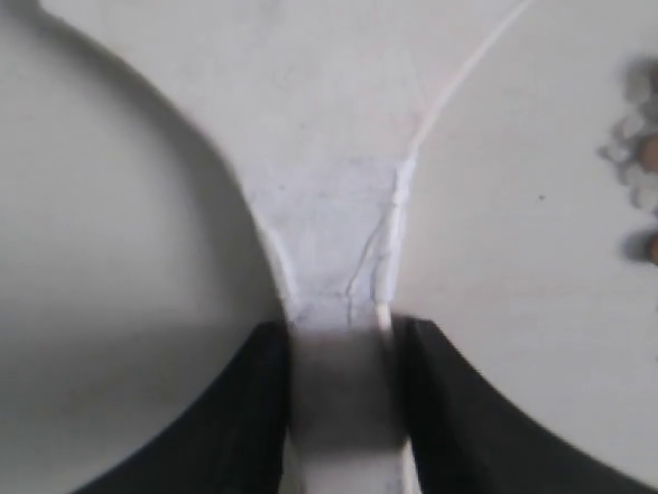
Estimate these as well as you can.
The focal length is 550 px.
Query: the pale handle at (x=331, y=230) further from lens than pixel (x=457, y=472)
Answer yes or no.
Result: yes
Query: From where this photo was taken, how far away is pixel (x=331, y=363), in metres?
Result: It's 0.11 m away.
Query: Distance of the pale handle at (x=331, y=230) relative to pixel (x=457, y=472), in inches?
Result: About 2 in, straight-line.
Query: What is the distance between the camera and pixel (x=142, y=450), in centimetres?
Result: Around 7 cm.
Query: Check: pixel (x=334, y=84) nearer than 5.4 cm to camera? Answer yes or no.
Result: no
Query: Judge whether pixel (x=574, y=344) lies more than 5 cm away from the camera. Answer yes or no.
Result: yes
